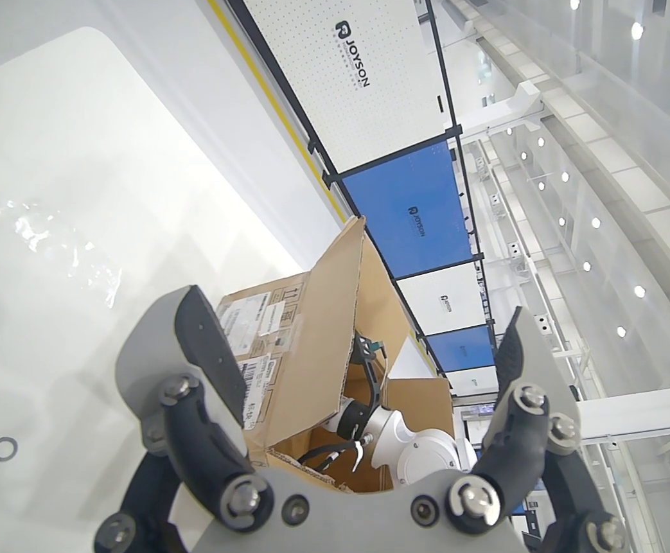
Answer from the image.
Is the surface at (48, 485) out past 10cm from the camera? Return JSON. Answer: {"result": true}
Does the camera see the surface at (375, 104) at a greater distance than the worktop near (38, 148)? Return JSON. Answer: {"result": true}
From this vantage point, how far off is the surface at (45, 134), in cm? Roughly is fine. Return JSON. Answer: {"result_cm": 33}
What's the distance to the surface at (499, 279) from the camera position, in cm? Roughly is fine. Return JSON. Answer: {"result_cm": 640}
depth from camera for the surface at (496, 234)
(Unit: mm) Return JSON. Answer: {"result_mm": 6577}
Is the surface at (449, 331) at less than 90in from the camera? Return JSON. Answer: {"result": false}
